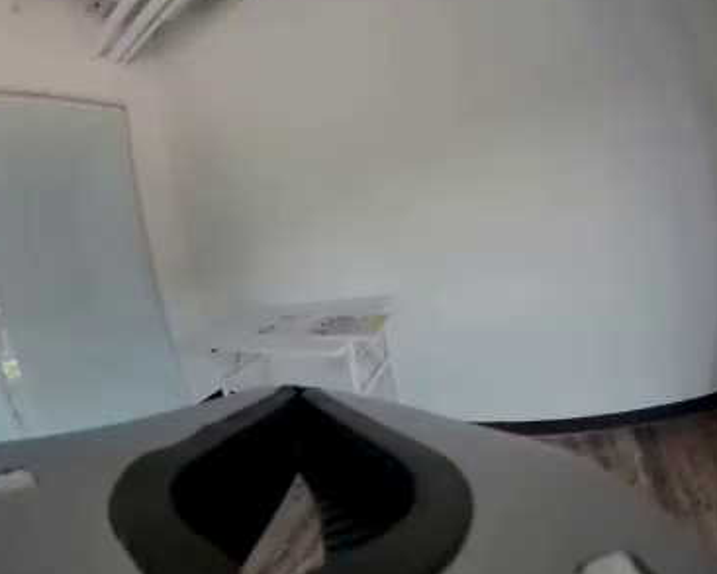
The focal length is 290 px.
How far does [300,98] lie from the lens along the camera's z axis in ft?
3.731

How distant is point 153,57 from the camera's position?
55.03 inches

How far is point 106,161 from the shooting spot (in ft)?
4.054

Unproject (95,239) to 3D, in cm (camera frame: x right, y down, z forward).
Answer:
(-143.9, -22.3, 121.9)

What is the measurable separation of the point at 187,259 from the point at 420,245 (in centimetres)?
154.1

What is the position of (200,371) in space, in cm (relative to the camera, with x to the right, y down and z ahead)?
(-106.7, 61.7, 185.6)

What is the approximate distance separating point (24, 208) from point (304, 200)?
1450 mm

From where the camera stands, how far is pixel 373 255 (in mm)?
1214

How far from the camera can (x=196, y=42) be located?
50.37 inches

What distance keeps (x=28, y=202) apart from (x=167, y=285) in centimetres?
95.8

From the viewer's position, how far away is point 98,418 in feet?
4.007

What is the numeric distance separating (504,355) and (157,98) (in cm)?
248.8

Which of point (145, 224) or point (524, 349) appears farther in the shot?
point (145, 224)

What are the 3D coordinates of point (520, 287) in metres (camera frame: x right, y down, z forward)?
(0.560, 0.010, 1.006)

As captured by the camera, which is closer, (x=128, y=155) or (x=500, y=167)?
(x=500, y=167)

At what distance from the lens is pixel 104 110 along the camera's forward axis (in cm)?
117.5

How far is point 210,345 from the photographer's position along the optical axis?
1041 mm

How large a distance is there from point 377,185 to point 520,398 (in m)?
0.993

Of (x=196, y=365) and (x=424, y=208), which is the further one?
(x=196, y=365)

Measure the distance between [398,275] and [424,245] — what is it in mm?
157

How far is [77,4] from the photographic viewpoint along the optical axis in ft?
2.726
